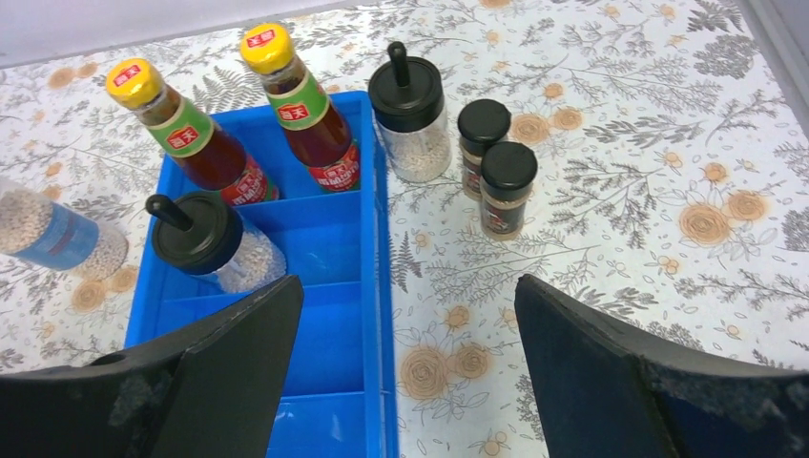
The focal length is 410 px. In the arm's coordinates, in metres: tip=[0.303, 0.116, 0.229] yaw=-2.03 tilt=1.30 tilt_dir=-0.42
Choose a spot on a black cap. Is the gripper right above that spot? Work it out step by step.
Black cap: at (405, 91)
Going straight down, the gripper lands at: (454, 360)
Gap right in the picture ≈ -0.020 m
Gap up in the picture ≈ 0.196 m
Picture right, in the arm's axes = (cos(yaw), sin(yaw)) = (cos(-2.03), sin(-2.03)) = (-0.443, -0.896)
Picture up, in the arm's axes = (-sin(yaw), cos(yaw)) = (0.896, -0.443)
Move = gap right · picture right + gap up · picture up = -0.020 · (-0.443, -0.896) + 0.196 · (0.896, -0.443) = (0.184, -0.069) m
Target = tip + move = (0.303, 0.116) + (0.184, -0.069) = (0.487, 0.047) m
Distance to move = √(0.184² + (-0.069)²) = 0.197 m
Lined up (within 0.02 m)? 0.197 ≥ 0.02, so no
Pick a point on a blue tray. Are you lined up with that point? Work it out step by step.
Blue tray: at (327, 228)
Going straight down, the gripper lands at: (454, 360)
Gap right in the picture ≈ -0.119 m
Gap up in the picture ≈ 0.130 m
Picture right, in the arm's axes = (cos(yaw), sin(yaw)) = (cos(-2.03), sin(-2.03)) = (-0.443, -0.896)
Picture up, in the arm's axes = (-sin(yaw), cos(yaw)) = (0.896, -0.443)
Move = gap right · picture right + gap up · picture up = -0.119 · (-0.443, -0.896) + 0.130 · (0.896, -0.443) = (0.169, 0.049) m
Target = tip + move = (0.303, 0.116) + (0.169, 0.049) = (0.472, 0.165) m
Distance to move = √(0.169² + 0.049²) = 0.176 m
Lined up (within 0.02 m)? 0.176 ≥ 0.02, so no
